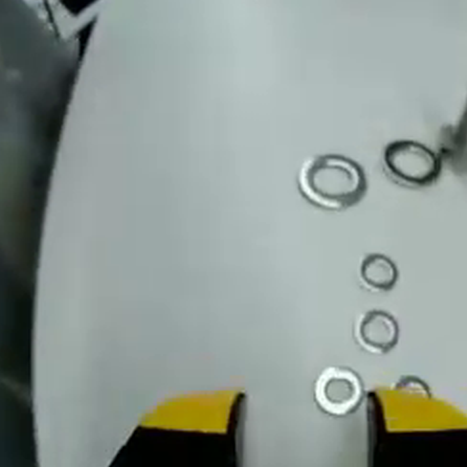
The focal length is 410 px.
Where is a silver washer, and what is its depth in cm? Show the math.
Position in the image: (324, 198)
Edge pixels: (299, 182), (366, 182)
Apparent size = 366 - 299 = 67 px
Real size ~ 3.5 cm
Distance from the camera = focal length * real size / apparent size = 410 * 3.5 / 67 = 21.4 cm
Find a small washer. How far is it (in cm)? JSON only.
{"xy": [397, 148], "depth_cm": 22.5}
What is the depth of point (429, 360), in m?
0.153
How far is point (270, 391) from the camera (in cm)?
14.6
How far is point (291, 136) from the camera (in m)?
0.231
